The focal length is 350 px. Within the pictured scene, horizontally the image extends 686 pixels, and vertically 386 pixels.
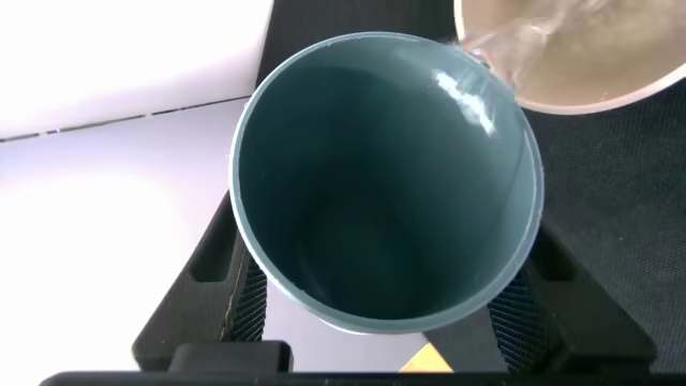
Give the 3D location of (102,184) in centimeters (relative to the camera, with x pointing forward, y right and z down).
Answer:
(36.3, -24.7, -0.7)

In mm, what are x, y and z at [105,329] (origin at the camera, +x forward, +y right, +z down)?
(300, -202, 121)

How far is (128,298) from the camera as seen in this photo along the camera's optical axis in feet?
1.042

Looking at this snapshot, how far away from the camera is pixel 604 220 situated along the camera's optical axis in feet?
0.666

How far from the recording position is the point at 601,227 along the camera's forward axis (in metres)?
0.205

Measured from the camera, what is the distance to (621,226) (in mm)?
198

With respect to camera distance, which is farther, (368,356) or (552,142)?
(368,356)

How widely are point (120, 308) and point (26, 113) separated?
219mm

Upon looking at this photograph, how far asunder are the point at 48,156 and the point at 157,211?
0.124 metres

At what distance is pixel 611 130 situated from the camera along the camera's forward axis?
187 mm

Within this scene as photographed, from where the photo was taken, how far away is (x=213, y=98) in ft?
1.528

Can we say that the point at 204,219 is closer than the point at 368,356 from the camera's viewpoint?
No

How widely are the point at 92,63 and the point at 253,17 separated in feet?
0.576

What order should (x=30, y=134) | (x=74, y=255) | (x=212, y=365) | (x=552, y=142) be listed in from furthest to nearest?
1. (x=30, y=134)
2. (x=74, y=255)
3. (x=552, y=142)
4. (x=212, y=365)

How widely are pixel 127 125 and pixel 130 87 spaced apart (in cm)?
4.8

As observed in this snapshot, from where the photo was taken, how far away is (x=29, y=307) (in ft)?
0.966

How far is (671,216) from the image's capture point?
7.05 inches

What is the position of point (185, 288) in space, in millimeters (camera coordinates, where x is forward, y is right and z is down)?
(81, -35, 23)

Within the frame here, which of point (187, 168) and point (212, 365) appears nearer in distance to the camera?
point (212, 365)

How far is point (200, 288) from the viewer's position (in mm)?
81

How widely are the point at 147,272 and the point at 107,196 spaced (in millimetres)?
95

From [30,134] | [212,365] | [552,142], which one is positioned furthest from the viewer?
[30,134]

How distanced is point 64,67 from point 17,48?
0.034m
